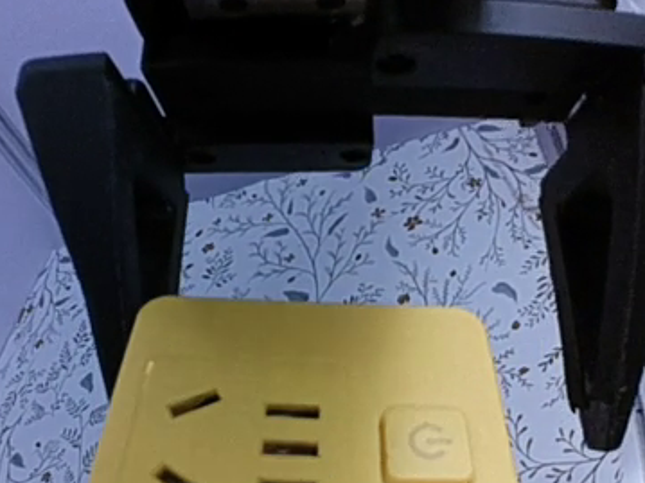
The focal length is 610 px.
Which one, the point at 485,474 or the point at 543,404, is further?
the point at 543,404

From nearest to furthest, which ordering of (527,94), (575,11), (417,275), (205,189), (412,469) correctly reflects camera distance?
(412,469), (575,11), (527,94), (417,275), (205,189)

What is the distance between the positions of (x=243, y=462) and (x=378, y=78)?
0.077 m

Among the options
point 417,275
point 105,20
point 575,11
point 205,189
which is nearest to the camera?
point 575,11

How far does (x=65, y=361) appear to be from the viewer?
2.186 ft

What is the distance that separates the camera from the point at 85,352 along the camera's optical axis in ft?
2.176

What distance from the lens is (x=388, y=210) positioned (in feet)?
2.070

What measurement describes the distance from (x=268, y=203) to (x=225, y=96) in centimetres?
59.6

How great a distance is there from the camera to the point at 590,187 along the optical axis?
0.133 m

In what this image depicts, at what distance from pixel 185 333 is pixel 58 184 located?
0.039m

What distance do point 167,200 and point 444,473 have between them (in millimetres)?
94

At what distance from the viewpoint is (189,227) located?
76.4 centimetres

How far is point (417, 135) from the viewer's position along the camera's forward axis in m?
0.712

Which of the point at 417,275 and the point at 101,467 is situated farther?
the point at 417,275

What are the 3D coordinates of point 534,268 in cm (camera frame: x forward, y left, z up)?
(50.1, -18.0, -2.2)

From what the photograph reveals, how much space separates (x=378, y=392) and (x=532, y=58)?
0.228ft

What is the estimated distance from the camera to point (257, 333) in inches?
3.80

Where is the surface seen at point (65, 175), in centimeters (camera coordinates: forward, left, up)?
(10.6, 4.7, 1.3)

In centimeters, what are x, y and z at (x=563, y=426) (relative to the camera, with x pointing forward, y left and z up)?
(38.8, -16.7, -12.6)

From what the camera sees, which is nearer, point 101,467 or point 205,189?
point 101,467

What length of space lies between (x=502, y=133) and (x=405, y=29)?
58.2 centimetres

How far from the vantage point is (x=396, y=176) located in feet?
2.189

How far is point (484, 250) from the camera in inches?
21.23
